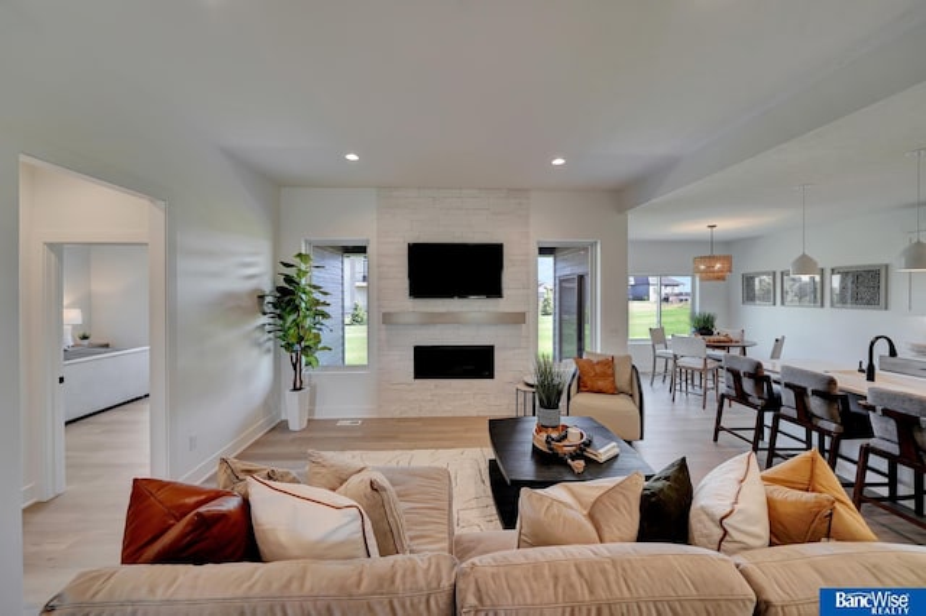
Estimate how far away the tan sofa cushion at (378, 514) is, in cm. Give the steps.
Opposite edges: (353, 474), (408, 552)
True span ~ 33.7 cm
Span in the image = sqrt((408 - 353)**2 + (552 - 474)**2) = 95 px
Focal length ~ 390 px
Depth = focal length * true span / span in the image = 390 * 33.7 / 95 = 138.3 cm
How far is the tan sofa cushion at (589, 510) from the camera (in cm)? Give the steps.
Opposite edges: (518, 514), (639, 507)
True span ~ 38.3 cm
Span in the image = sqrt((639 - 518)**2 + (514 - 507)**2) = 121 px
Depth = focal length * true span / span in the image = 390 * 38.3 / 121 = 123.4 cm
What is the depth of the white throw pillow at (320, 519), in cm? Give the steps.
Opposite edges: (251, 522), (369, 519)
True span ~ 35.7 cm
Span in the image = sqrt((369 - 251)**2 + (522 - 519)**2) = 118 px
Depth = focal length * true span / span in the image = 390 * 35.7 / 118 = 118.0 cm
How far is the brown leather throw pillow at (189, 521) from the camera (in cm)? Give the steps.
Opposite edges: (124, 525), (252, 525)
True span ~ 37.4 cm
Span in the image = 252 - 124 = 128 px
Depth = focal length * true span / span in the image = 390 * 37.4 / 128 = 114.0 cm
